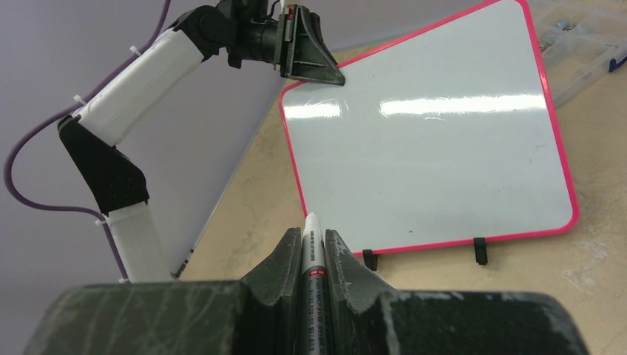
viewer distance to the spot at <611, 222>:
34.9 cm
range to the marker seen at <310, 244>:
11.7 cm
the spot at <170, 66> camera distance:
44.7 cm
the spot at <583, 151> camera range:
39.9 cm
